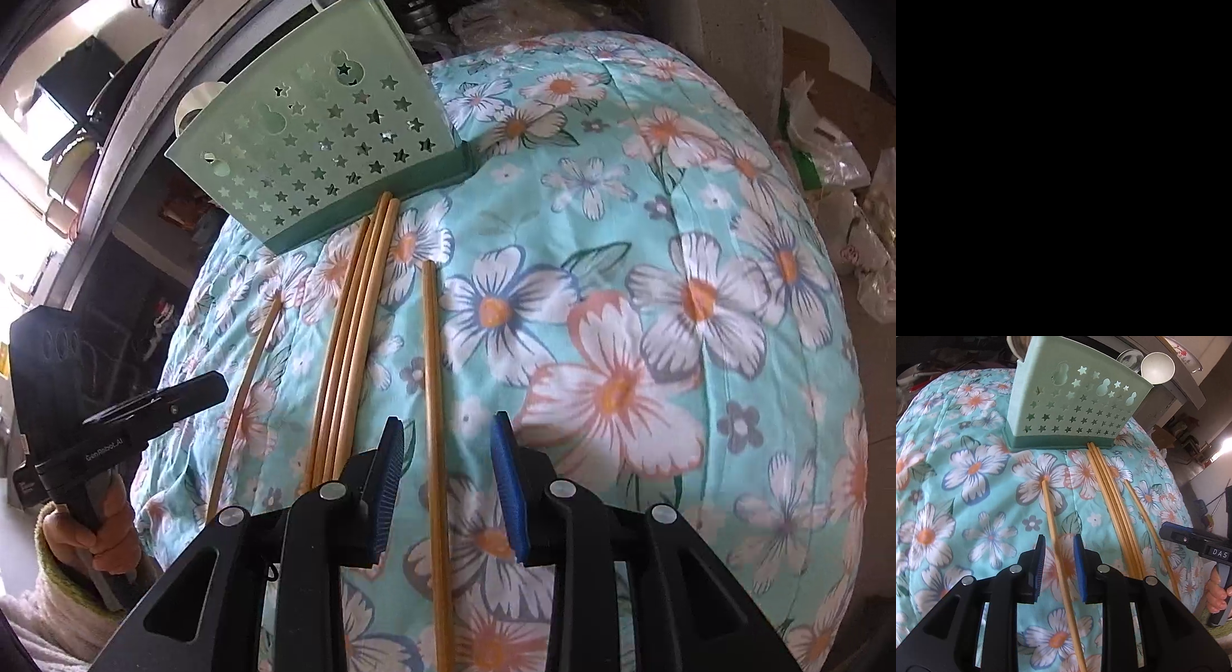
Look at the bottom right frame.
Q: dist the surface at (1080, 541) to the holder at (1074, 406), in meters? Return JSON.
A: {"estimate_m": 0.149}
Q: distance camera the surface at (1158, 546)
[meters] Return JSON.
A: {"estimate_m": 0.201}
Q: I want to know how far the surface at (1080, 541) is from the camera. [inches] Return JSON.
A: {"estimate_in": 4.3}
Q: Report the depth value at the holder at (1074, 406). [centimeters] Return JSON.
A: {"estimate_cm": 16.1}
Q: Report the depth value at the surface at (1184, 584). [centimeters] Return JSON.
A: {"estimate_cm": 19.0}
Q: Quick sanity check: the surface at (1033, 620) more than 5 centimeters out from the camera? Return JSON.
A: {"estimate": true}
